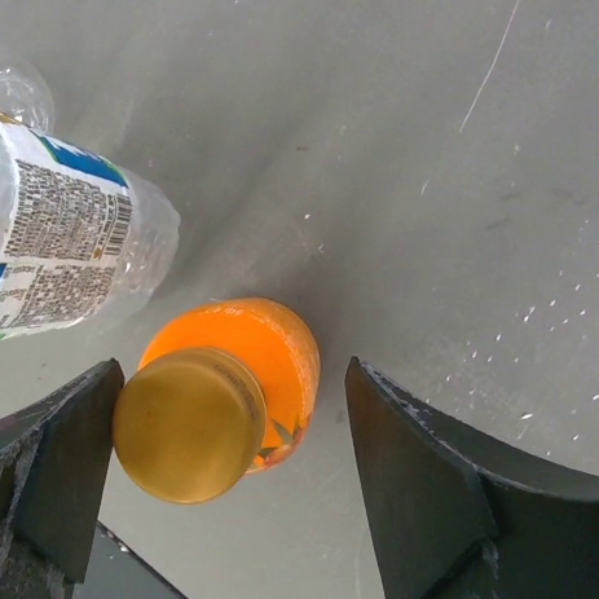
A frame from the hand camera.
How far are the fingers' ends from the short orange bottle? 2.3 cm
